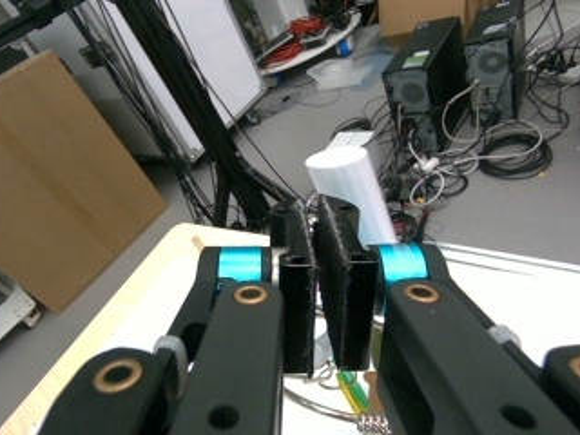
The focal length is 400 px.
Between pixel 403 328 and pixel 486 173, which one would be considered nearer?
pixel 403 328

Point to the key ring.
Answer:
[312, 390]

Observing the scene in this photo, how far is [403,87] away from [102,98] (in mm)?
1562

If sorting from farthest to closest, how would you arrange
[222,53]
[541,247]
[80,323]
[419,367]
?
[222,53] → [80,323] → [541,247] → [419,367]

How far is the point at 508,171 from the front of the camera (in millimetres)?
1327

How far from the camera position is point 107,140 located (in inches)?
70.43

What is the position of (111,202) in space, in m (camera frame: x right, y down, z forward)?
(-0.857, -0.074, 1.846)

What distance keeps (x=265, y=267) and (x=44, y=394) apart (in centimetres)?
56.7

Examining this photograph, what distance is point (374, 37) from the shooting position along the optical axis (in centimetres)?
260.6

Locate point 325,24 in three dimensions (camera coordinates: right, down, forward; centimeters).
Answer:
(22.8, -126.0, 257.6)

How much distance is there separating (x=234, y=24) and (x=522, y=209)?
5.721ft

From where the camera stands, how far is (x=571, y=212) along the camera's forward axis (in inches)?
44.73

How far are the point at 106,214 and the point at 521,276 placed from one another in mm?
1828

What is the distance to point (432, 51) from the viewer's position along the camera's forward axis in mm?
1373

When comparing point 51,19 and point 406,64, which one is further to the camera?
point 406,64

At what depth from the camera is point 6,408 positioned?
1425 mm

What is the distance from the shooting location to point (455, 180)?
139.2 centimetres

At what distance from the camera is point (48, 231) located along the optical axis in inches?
64.75
